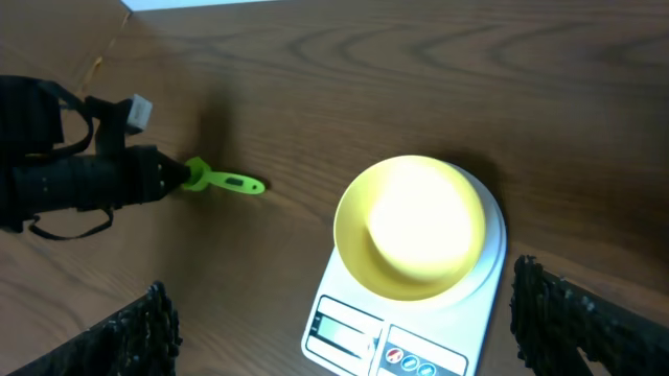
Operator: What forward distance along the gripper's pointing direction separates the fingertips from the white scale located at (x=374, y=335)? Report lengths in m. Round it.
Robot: 0.15 m
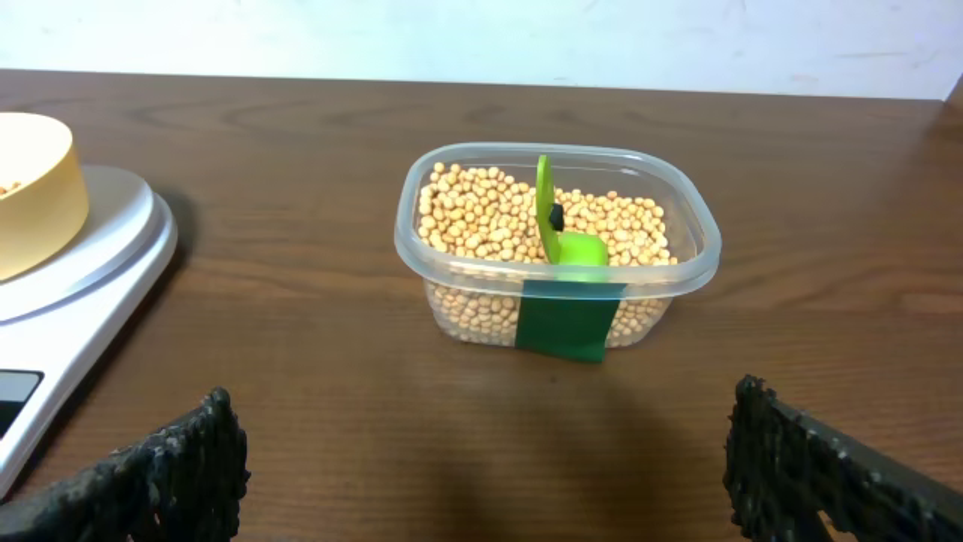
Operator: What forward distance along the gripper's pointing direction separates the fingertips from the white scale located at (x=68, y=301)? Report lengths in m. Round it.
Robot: 0.15 m
